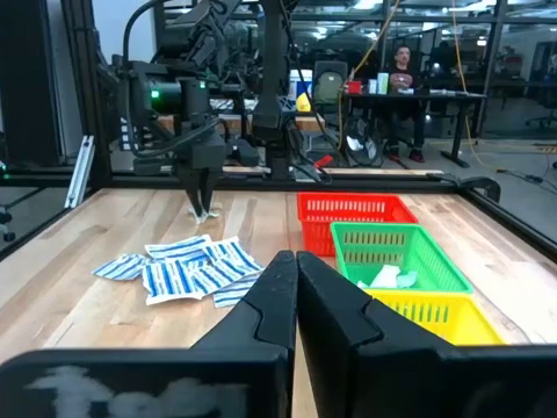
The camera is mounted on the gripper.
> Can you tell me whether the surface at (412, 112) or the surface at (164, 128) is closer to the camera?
surface at (164, 128)
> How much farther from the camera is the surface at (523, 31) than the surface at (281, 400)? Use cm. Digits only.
418.4
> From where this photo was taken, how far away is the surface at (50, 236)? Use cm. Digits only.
54.3
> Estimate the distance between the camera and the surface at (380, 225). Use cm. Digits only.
46.8
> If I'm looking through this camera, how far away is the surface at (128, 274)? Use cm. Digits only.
44.5
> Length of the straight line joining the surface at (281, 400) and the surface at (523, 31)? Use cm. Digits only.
536.7
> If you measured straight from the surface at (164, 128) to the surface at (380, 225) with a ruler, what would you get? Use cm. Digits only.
30.8
